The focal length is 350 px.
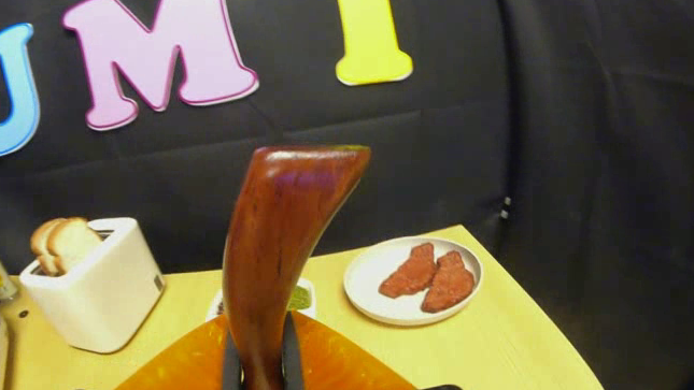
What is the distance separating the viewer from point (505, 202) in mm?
812

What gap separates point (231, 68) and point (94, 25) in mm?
305

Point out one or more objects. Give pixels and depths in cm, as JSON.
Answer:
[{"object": "spoon handle", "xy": [273, 270], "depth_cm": 8.2}]

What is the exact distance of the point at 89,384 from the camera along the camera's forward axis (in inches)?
11.94

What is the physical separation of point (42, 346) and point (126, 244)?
0.914 ft

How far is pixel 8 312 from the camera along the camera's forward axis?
40.4 cm

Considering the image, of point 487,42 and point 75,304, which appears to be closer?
point 75,304

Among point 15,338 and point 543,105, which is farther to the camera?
point 543,105

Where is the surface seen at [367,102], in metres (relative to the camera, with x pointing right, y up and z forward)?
(0.044, 0.196, 0.634)

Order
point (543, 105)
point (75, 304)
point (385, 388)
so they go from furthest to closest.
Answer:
point (543, 105) → point (75, 304) → point (385, 388)

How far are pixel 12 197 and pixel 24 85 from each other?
12.37 inches

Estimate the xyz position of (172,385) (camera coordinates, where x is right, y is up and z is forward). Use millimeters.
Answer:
(-44, -65, 76)

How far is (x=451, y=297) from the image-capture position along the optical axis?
0.422m

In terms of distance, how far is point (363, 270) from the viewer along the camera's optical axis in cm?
51.5

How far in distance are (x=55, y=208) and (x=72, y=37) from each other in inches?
17.28

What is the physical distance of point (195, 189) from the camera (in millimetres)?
624

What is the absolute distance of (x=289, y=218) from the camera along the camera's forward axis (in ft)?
0.257

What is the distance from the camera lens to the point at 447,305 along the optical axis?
41.1 centimetres
